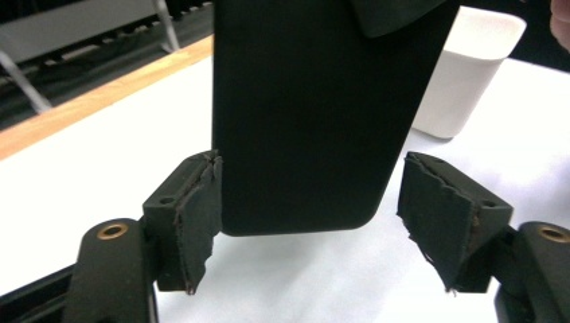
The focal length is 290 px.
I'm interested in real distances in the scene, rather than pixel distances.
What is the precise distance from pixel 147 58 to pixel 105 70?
0.792ft

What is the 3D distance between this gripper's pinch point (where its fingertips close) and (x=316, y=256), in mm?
126

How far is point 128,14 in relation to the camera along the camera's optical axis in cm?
151.3

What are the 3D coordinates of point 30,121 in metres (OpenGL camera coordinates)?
(-0.340, 0.054, -0.387)

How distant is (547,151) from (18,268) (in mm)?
479

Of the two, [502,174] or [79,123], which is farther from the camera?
[79,123]

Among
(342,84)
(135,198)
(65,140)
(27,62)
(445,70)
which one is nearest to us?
(342,84)

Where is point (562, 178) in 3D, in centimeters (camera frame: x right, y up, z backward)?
(25.1, -1.5, -26.2)

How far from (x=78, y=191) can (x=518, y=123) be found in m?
0.456

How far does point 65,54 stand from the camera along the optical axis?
1759mm

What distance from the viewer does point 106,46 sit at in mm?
1879

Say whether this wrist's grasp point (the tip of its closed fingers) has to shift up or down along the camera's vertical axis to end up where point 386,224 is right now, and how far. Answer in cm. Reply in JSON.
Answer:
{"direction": "down", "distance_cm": 4.3}

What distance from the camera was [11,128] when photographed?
0.378 metres

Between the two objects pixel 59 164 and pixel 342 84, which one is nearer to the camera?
pixel 342 84

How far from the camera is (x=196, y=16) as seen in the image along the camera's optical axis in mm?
2193

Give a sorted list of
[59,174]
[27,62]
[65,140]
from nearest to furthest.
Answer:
[59,174], [65,140], [27,62]

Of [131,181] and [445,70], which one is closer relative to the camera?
[445,70]

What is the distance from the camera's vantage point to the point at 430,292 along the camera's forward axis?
200 millimetres

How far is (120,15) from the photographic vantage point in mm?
1487

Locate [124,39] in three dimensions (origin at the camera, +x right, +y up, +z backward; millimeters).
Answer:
(-1077, 818, -1940)

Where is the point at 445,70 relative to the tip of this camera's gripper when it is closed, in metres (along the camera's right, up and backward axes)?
(0.126, 0.084, -0.131)

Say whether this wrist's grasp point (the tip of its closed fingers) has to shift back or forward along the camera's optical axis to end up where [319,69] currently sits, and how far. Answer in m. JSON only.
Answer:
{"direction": "back", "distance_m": 0.021}

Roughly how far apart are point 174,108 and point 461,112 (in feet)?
1.028

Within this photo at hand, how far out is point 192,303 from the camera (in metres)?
0.202

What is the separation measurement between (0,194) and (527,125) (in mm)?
537

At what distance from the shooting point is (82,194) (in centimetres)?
27.2

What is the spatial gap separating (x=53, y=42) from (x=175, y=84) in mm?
1406
